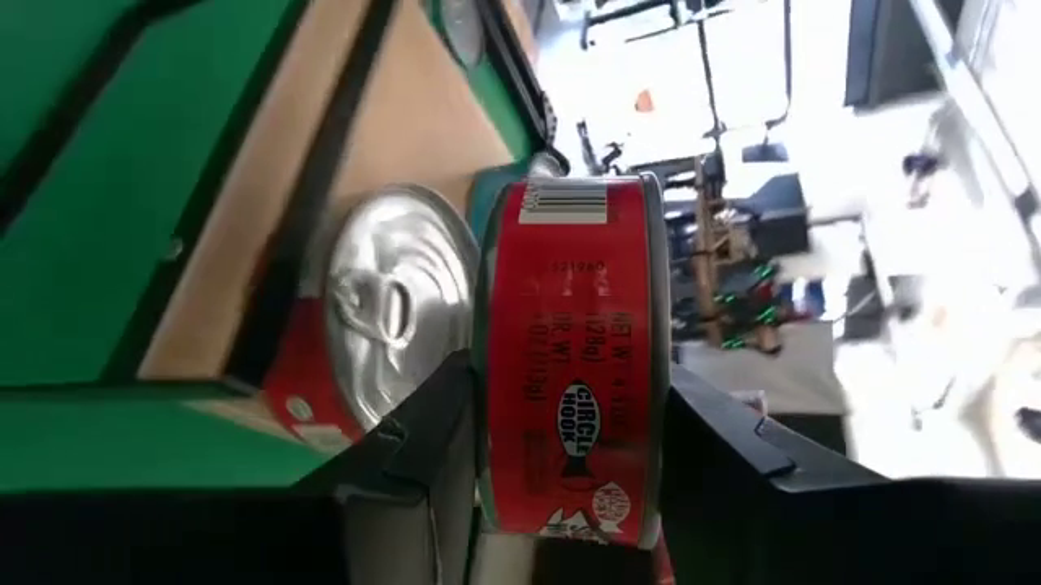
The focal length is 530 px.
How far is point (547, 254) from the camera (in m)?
0.093
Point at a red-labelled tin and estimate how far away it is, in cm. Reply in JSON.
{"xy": [568, 361], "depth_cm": 8.8}
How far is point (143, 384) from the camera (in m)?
0.125
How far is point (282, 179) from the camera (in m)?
0.165
